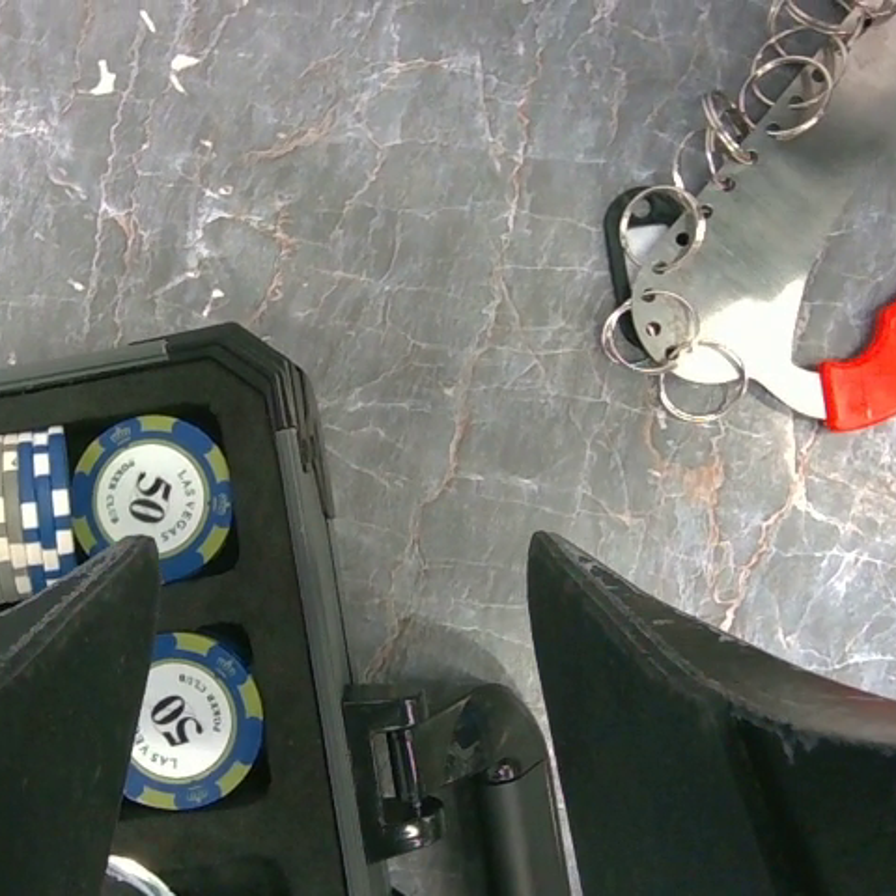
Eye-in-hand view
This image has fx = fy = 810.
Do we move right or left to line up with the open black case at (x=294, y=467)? Left
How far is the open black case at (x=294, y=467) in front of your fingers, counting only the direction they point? About 0.032 m
